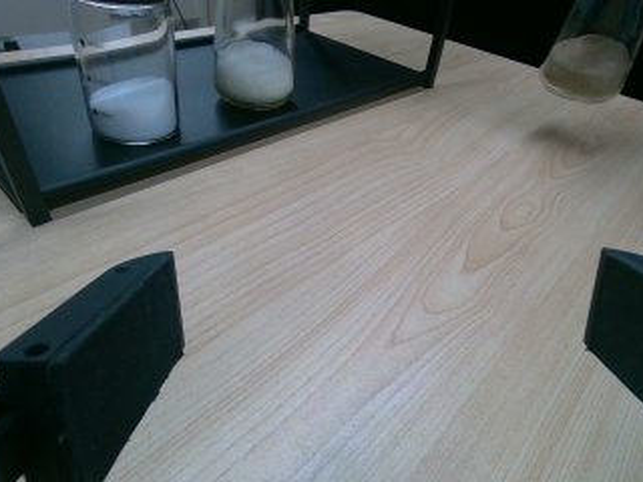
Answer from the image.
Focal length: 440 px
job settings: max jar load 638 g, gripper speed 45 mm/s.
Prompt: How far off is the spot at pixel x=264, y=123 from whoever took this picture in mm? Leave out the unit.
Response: 329

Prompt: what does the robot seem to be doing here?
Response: handling jars of powder

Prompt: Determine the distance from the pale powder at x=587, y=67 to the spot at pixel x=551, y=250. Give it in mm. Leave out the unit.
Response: 163

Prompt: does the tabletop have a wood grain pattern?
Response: yes, it has a light wood grain pattern.

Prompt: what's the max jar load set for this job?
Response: the max jar load is 638 g.

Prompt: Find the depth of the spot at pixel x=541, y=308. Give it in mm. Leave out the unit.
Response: 230

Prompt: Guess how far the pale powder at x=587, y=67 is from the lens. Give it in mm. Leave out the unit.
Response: 329

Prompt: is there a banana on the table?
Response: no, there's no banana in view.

